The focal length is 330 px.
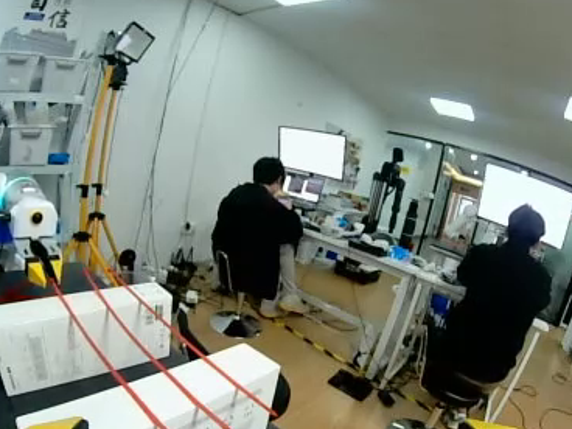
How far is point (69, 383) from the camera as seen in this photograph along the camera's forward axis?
33.8cm

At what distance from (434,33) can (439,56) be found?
489mm

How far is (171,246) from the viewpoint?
289.6 centimetres

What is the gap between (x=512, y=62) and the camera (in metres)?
2.21

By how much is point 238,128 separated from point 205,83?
23.96 inches

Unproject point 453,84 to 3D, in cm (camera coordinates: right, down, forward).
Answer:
(194.4, -163.5, 333.1)

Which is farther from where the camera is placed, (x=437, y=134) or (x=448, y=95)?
(x=437, y=134)

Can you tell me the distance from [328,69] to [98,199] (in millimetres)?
3406

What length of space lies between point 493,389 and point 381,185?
3003 mm

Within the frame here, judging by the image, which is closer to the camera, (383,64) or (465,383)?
(465,383)

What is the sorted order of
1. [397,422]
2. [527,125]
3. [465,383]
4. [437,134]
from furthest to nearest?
[437,134] → [527,125] → [397,422] → [465,383]

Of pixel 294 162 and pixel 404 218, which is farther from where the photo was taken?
pixel 404 218

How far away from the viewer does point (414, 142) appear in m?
5.58

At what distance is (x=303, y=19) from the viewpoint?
2.85m

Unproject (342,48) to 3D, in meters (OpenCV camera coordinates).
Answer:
(0.644, -1.932, 3.398)

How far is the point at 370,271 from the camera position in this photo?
3.88 meters

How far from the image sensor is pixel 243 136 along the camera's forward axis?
332.7 cm

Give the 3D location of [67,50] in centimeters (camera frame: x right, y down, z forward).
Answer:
(-139.1, -119.0, 163.1)

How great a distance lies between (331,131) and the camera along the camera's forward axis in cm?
453.8

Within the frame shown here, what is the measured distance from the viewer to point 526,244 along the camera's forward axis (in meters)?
1.14

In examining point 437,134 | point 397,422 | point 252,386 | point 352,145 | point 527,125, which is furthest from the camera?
point 437,134

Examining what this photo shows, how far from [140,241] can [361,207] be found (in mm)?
3416

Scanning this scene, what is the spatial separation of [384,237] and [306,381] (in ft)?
3.40
